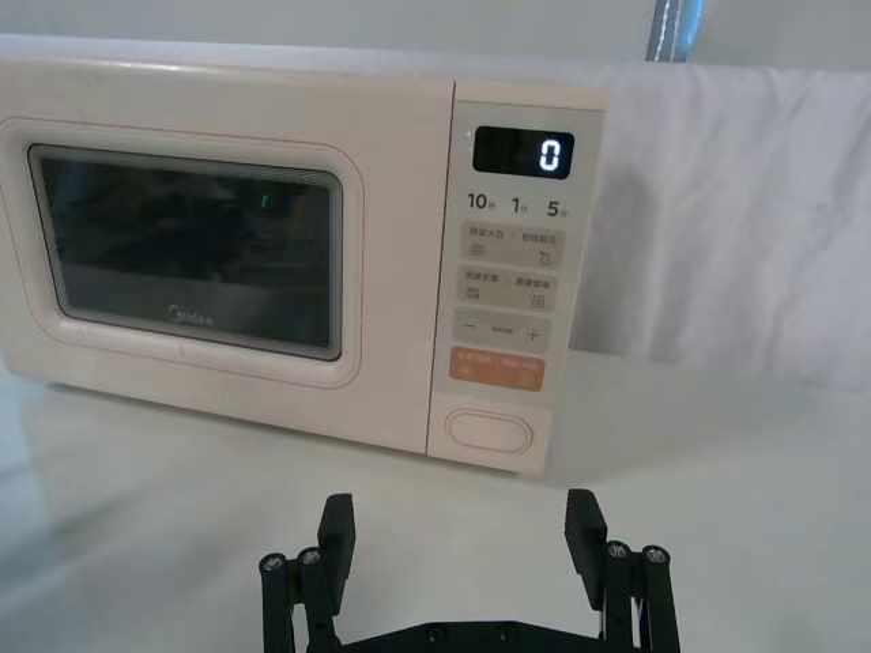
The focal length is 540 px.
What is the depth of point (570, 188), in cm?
29.0
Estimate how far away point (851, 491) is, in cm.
39.1
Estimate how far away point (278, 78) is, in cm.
30.0
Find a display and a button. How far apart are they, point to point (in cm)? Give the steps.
Display: at (527, 153), depth: about 28.7 cm
Button: at (479, 429), depth: about 35.5 cm
Difference in the image plane: about 16.2 cm
Depth difference = 35.5 - 28.7 = 6.8 cm
Total distance = sqrt(difference in the image plane^2 + depth difference^2) = sqrt(16.2^2 + 6.8^2) = 17.6 cm
